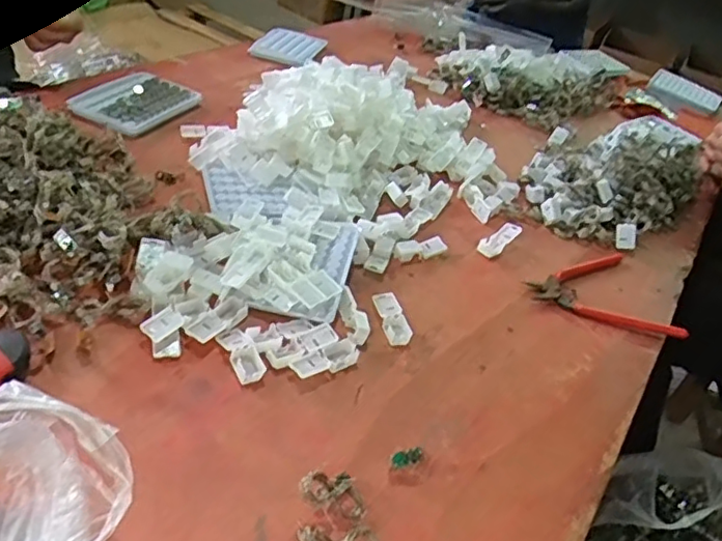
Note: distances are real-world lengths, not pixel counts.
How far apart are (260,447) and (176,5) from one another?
93.46 inches

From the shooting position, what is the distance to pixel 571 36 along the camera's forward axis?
112.7 cm

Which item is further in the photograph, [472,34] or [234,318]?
[472,34]

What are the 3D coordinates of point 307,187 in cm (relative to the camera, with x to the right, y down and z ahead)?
(-5.5, -8.6, 63.1)

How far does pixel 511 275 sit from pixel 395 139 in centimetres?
21.3

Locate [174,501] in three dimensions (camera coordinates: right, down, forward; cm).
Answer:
(-11.0, 13.6, 36.4)

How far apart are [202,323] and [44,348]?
109 millimetres

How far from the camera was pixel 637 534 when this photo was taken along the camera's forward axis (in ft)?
2.555

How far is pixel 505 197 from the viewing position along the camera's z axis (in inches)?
27.90

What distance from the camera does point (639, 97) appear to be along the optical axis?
110.2 cm

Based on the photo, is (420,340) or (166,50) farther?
(166,50)

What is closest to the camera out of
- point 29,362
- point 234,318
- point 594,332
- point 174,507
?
point 174,507

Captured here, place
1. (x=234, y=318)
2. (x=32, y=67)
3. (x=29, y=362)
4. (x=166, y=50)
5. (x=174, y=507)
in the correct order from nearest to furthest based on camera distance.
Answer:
(x=174, y=507)
(x=29, y=362)
(x=234, y=318)
(x=32, y=67)
(x=166, y=50)

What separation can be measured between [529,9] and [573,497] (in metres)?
0.922

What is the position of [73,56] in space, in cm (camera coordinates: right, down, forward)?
(-66.8, -49.7, 142.8)

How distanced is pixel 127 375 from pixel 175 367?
1.30 inches

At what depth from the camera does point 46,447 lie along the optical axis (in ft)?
1.061

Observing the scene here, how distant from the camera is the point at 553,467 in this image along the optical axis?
437mm

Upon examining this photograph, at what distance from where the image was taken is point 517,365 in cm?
51.7

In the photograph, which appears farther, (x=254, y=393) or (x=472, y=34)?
(x=472, y=34)

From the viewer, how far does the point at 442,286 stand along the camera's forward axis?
577 millimetres

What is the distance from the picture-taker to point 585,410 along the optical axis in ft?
1.589

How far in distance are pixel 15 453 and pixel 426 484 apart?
247 millimetres
